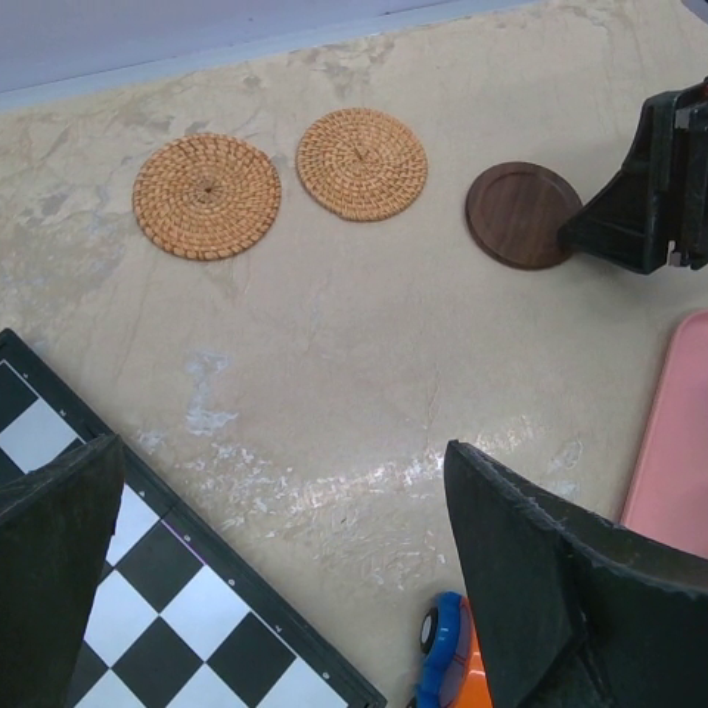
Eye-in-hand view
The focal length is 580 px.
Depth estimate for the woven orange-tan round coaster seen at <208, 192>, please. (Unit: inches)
About 16.5 inches
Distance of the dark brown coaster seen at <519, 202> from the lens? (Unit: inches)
About 16.8 inches
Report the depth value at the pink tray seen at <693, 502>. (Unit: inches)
About 14.3 inches
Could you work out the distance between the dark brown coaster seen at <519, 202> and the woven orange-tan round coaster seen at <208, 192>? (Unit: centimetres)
About 23.0 centimetres
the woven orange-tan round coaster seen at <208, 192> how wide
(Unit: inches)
About 4.2 inches
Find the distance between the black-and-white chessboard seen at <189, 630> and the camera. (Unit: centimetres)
About 31.1 centimetres
